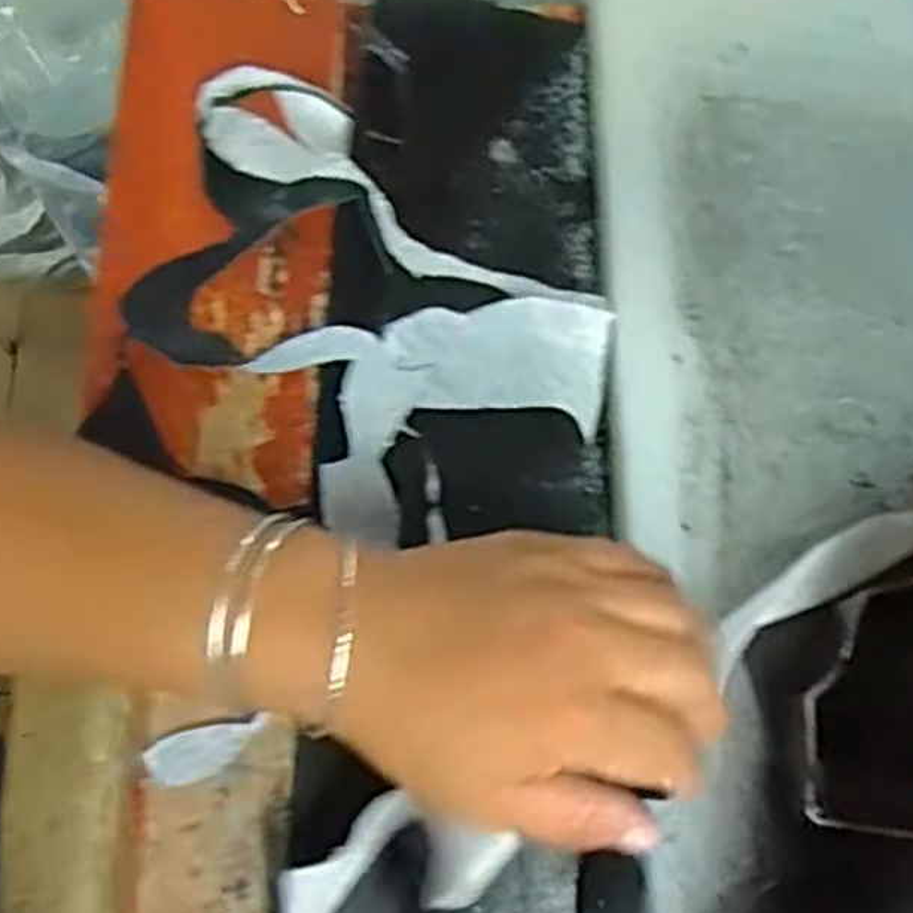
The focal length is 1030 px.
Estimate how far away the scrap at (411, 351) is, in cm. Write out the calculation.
Endpoints: (327, 98), (327, 524)
Real size: about 20.3 cm
Size in pixels = 524 - 98 = 426 px
Distance = focal length * real size / size in pixels = 1030 * 20.3 / 426 = 49.1 cm
